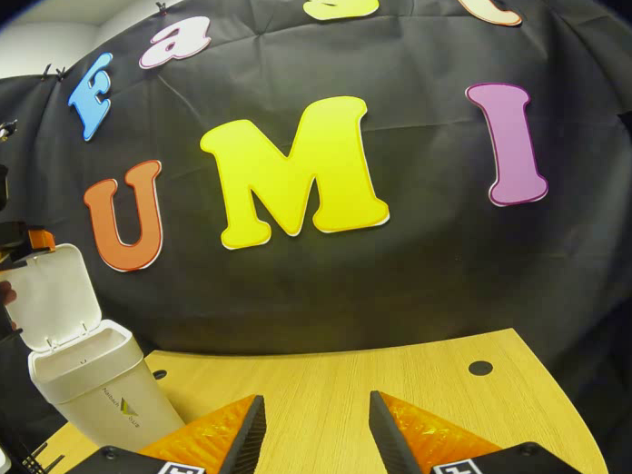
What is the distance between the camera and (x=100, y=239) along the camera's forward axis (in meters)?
0.67

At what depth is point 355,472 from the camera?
0.995 feet

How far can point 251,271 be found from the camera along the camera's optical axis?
2.083 feet

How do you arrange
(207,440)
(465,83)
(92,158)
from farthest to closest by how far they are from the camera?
(92,158) → (465,83) → (207,440)

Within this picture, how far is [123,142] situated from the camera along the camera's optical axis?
1.989ft

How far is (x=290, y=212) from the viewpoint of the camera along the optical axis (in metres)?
0.59

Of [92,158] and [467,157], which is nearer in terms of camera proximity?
[467,157]

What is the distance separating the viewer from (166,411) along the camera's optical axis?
357 mm

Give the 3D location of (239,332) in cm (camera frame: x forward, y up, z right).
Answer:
(68.5, -27.3, -19.7)

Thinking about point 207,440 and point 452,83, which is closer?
point 207,440

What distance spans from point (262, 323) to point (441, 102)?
69.9 centimetres

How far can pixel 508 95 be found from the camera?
18.19 inches

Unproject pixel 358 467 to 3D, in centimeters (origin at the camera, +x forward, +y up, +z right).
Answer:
(31.6, -40.6, 6.8)

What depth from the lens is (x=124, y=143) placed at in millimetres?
606

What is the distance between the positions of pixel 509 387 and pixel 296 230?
0.59m

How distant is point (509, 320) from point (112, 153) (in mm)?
1154

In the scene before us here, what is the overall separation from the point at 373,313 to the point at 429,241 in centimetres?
22.2

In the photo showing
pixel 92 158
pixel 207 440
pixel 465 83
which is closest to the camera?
pixel 207 440

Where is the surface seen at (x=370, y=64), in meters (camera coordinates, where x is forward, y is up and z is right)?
(0.514, 0.427, 0.113)

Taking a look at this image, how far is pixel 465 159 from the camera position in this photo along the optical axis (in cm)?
51.2

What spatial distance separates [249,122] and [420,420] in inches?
24.96

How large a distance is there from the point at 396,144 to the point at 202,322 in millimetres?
661

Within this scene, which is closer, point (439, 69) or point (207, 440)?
point (207, 440)
